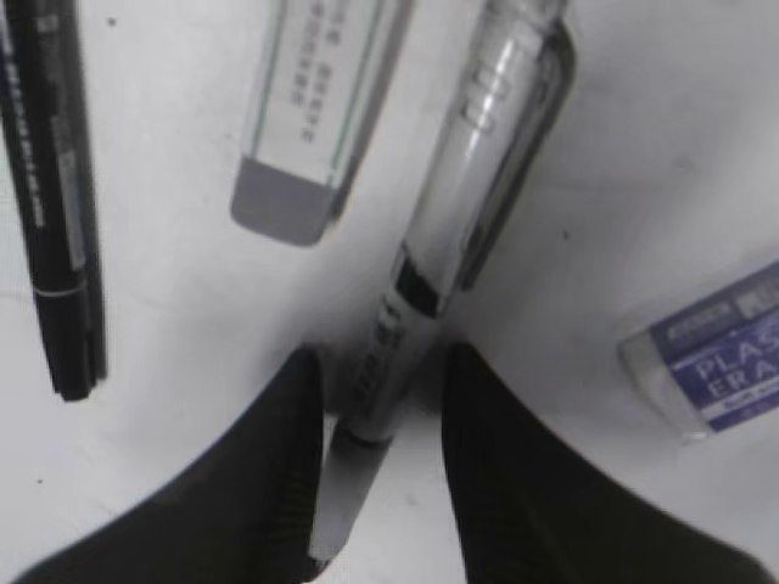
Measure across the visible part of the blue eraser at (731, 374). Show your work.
True size ≈ 2.2 cm
Edge pixels: (695, 303), (753, 418)
Size in pixels = √((753 - 695)² + (418 - 303)²) = 129 px
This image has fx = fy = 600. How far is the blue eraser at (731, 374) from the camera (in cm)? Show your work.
Distance from the camera = focal length · true size / size in pixels = 600 · 2.2 / 129 = 10.2 cm
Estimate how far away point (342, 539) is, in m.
0.140
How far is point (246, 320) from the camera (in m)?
0.116
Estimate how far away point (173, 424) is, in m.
0.133
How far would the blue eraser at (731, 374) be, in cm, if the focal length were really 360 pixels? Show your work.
Distance from the camera = focal length · true size / size in pixels = 360 · 2.2 / 129 = 6.1 cm
